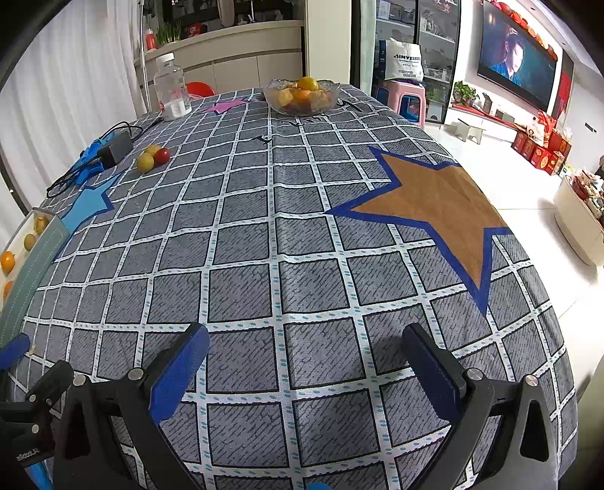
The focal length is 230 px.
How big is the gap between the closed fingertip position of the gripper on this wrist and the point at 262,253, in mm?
51

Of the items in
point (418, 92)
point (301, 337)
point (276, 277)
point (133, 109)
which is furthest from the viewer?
point (418, 92)

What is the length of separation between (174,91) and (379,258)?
51.5 centimetres

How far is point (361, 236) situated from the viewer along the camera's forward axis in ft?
0.504

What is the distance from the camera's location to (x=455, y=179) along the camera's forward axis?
0.187m

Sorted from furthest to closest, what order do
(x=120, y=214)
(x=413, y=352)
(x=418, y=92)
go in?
(x=418, y=92)
(x=120, y=214)
(x=413, y=352)

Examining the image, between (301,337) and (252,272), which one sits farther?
(252,272)

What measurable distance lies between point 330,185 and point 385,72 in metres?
1.619

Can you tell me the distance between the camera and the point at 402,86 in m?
1.139

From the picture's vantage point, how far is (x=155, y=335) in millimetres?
111

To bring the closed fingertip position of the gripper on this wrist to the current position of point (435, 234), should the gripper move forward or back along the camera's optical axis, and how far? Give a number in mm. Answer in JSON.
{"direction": "forward", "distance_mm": 22}

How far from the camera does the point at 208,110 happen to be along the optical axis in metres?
0.385

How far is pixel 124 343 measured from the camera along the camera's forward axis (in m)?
0.106

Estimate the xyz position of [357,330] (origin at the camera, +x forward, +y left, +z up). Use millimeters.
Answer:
(114, -27, -38)

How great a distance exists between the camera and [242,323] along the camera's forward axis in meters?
0.117

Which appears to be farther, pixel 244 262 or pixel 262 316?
pixel 244 262

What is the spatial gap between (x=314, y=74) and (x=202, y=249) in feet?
4.815

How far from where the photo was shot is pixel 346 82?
3.804 ft

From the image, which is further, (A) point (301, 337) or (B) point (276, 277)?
(B) point (276, 277)

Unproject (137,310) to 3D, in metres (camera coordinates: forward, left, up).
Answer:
(0.120, 0.109, -0.034)

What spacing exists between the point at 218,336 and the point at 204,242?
7.1 cm

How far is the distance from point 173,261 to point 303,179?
12.7 cm

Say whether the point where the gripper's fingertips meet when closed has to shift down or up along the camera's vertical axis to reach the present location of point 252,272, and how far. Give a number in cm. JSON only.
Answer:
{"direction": "up", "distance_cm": 2.7}

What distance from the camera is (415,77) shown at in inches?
44.44

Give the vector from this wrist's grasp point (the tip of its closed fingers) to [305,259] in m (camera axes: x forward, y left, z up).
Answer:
(0.013, 0.001, 0.035)

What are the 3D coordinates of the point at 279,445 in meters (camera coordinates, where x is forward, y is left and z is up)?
(0.079, 0.012, -0.085)
